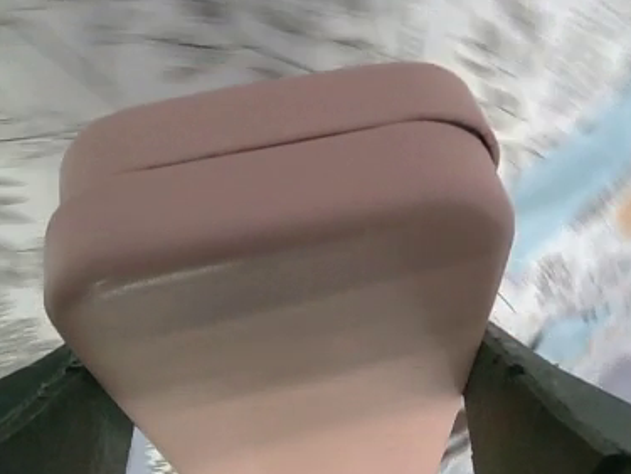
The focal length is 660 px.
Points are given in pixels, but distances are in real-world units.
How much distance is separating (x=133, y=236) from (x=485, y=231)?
46mm

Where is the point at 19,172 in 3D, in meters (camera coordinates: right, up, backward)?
(-0.076, 0.017, -0.167)

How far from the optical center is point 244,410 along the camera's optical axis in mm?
119

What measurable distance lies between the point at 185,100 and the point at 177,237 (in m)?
0.026

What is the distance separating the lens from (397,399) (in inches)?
5.08

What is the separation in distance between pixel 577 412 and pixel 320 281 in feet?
0.129

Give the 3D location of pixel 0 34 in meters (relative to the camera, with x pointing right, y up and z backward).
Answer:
(-0.068, 0.044, -0.140)

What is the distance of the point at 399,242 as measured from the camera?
0.287ft

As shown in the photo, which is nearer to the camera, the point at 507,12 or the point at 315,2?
the point at 315,2

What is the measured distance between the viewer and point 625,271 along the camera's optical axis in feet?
1.802

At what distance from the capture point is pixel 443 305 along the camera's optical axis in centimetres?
10.3

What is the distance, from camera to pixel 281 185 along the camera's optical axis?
0.087 meters

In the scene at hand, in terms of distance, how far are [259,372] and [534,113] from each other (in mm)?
219

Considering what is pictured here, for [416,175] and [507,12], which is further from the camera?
[507,12]

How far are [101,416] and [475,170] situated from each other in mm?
76

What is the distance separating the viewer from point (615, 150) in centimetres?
35.9

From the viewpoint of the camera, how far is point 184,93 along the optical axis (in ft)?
0.583

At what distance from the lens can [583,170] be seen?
354 millimetres

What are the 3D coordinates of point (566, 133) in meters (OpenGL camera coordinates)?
(0.120, 0.050, -0.315)

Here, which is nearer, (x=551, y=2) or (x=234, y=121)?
(x=234, y=121)

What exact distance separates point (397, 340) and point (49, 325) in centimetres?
14.5

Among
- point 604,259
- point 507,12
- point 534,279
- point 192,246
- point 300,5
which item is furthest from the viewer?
point 604,259

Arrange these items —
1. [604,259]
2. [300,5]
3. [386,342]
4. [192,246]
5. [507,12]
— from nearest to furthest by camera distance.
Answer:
[192,246] < [386,342] < [300,5] < [507,12] < [604,259]
